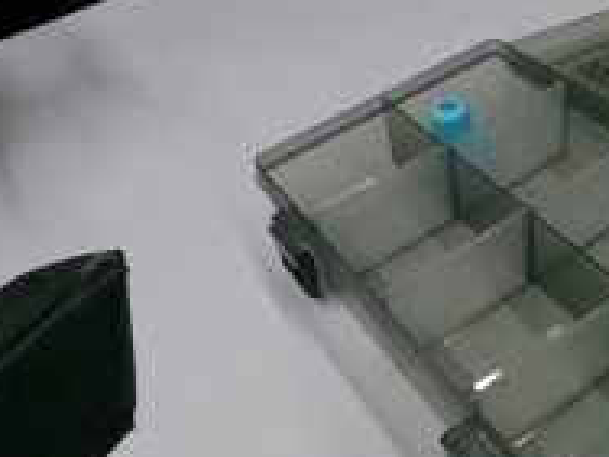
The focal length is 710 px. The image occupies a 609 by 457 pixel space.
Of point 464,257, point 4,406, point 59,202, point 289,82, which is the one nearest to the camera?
point 4,406

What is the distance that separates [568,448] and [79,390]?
7.16 inches

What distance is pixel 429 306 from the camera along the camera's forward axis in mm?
243

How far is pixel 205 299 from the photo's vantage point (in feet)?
1.008

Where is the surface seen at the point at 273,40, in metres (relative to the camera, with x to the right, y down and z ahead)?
(-0.018, -0.119, 0.451)

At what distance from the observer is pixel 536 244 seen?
9.63 inches

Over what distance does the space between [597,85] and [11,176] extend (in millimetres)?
315

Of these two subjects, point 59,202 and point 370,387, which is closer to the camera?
point 370,387

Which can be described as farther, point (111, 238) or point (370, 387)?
point (111, 238)

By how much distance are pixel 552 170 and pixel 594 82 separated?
0.053 metres

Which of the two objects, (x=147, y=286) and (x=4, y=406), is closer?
(x=4, y=406)

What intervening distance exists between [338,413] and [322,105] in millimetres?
192

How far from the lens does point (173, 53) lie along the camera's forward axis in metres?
0.469

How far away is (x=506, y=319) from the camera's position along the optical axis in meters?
0.257

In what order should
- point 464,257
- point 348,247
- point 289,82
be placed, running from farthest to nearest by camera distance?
point 289,82
point 348,247
point 464,257

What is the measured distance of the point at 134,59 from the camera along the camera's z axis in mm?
474

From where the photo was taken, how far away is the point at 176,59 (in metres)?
0.462

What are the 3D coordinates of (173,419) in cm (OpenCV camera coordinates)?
(-4.7, 7.1, 26.9)

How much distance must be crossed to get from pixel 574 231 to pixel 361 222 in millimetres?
83

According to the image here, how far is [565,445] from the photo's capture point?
217mm

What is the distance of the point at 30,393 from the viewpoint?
7.2 cm

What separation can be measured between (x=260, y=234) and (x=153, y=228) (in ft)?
0.184

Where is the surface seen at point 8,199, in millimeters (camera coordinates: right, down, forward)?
(-155, -16, 396)
